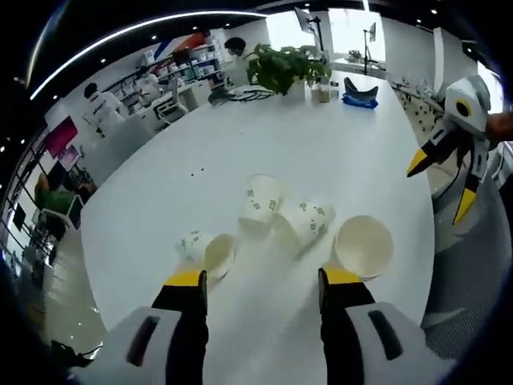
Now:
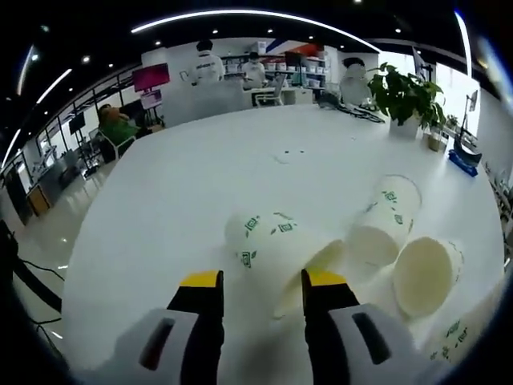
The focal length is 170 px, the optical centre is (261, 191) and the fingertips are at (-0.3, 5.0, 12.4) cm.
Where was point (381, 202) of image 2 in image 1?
[246, 199]
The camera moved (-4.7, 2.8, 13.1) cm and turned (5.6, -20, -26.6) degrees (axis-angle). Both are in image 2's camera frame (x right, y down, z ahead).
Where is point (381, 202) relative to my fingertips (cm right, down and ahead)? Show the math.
Same point in image 1: (246, 199)
Lens distortion: too large to triangulate
Depth by eye ≈ 13.3 cm
Right of the camera ≈ 11.6 cm
Down from the camera ≈ 1.1 cm
Offset = (right, down, depth) - fingertips = (11.6, 1.1, 13.3) - (-0.3, 5.0, 12.4) = (11.9, -3.9, 0.9) cm
Would the fingertips close on that exact spot? no
